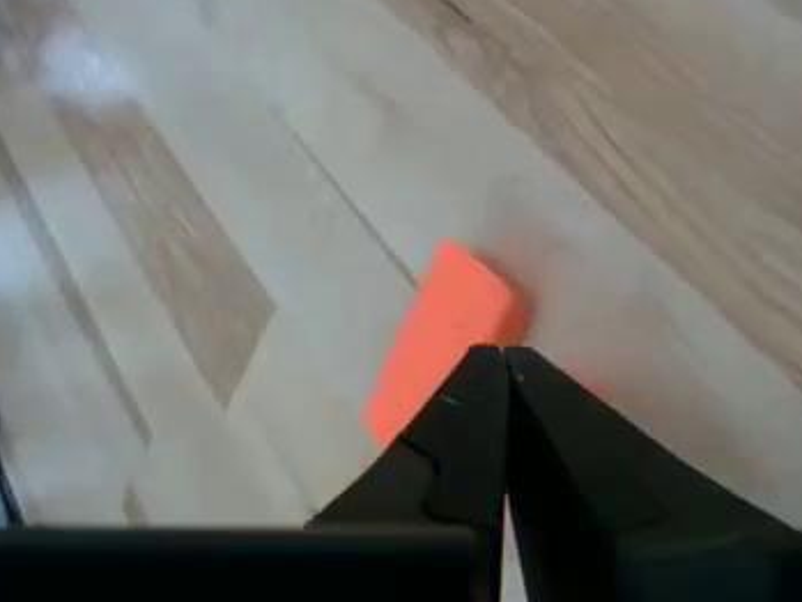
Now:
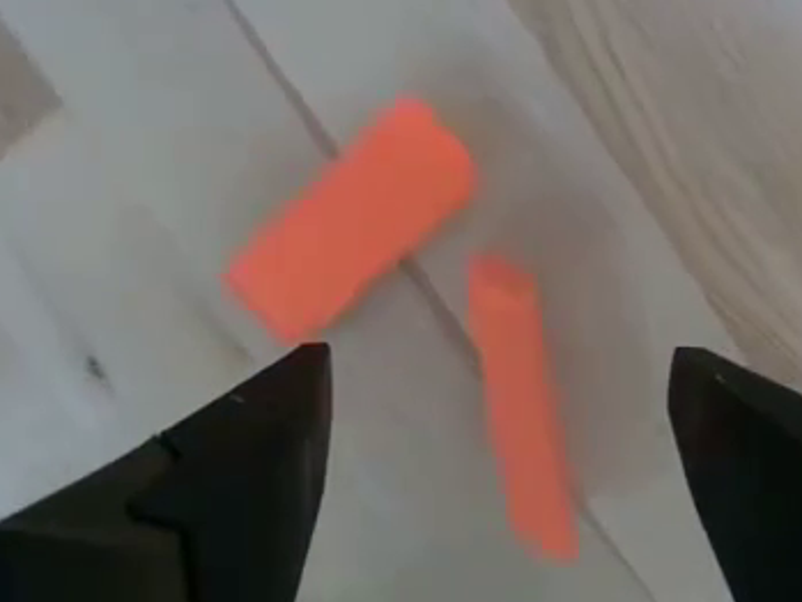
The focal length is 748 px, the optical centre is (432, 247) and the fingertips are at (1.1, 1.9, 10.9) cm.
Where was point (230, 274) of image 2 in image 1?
[359, 413]
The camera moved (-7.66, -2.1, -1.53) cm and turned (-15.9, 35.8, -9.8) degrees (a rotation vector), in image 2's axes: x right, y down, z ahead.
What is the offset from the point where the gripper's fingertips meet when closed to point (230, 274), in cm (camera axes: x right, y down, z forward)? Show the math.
Same point in image 1: (359, 413)
Lens distortion: small
Without the rotation = (359, 413) rotated by (15.9, -35.8, 9.8) degrees = (-238, 146)
Shift in x = -238 - 230 = -468 px
Pixels from centre = -238 - 432 = -670 px
Depth = (focal length * move right - pixels from centre * move ahead) / shift = (748 * (-7.66) - (-670) * (-1.53)) / (-468) = (-5729.68 - 1025.1) / (-468) = -6754.78 / (-468) = 14.4 cm
Right of the camera = (x - centre x) * depth / focal length = (230 - 432) * 14.4 / 748 = -3.9 cm
Down from the camera = (y - centre y) * depth / focal length = (274 - 247) * 14.4 / 748 = 0.5 cm
Offset = (right, down, depth) - fingertips = (-3.9, 0.5, 14.4) - (1.1, 1.9, 10.9) = (-5.0, -1.4, 3.5) cm
If I closed now, would that point be between the fingertips? no
